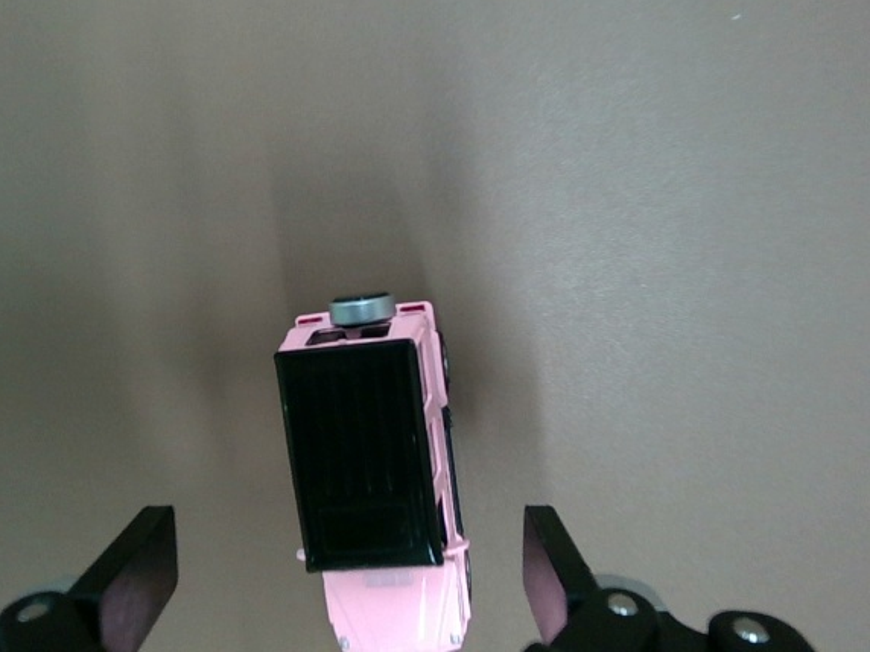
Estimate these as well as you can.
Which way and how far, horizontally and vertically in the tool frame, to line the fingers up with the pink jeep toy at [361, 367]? right by 3 mm / up by 41 mm
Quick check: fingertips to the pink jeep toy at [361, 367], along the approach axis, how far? 6 mm
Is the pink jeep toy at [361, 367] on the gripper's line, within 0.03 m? no
